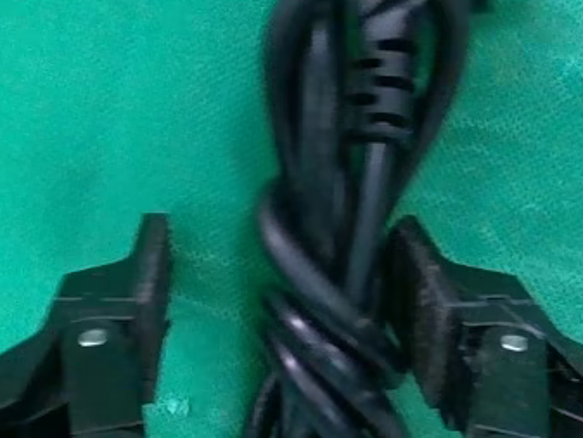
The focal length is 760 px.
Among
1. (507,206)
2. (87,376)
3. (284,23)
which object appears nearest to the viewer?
(87,376)

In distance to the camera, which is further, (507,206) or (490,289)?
(507,206)

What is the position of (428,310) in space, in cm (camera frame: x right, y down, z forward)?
(2.4, 1.7, 13.8)

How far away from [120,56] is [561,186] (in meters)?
0.103

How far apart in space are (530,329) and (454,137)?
0.057 metres

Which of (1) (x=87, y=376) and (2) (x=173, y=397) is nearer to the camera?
(1) (x=87, y=376)

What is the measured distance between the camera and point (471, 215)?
176 mm

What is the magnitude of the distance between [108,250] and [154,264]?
0.113 feet

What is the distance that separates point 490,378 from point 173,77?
0.094 m

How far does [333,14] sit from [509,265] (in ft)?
0.241

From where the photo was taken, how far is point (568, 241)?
0.176 metres

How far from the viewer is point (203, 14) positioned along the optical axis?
16.4 centimetres

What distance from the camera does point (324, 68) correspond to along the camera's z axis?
0.466 feet

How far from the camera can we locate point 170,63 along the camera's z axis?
16.5 cm

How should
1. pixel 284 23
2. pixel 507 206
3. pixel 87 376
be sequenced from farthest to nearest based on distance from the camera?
pixel 507 206
pixel 284 23
pixel 87 376

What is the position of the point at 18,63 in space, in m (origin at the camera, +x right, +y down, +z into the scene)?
(-0.061, -0.035, 0.165)

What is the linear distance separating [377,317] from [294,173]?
35 millimetres

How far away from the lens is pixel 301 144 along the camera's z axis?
145 mm

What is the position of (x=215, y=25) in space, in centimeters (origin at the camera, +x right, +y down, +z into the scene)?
(-1.7, -4.2, 16.4)

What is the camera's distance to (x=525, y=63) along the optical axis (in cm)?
16.7

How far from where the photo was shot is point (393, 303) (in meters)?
0.158

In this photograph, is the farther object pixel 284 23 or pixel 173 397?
pixel 173 397

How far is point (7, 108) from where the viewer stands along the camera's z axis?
0.546 feet
